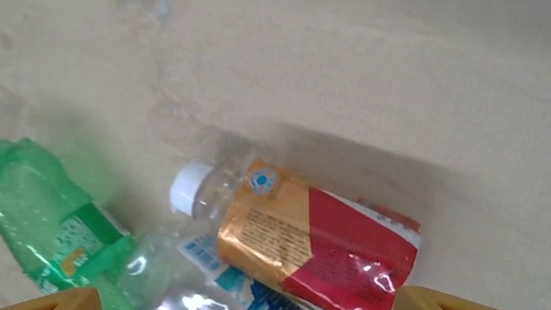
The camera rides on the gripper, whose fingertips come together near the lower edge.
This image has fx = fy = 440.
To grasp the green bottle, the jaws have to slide left.
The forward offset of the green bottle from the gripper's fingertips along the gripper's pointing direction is 137 millimeters.
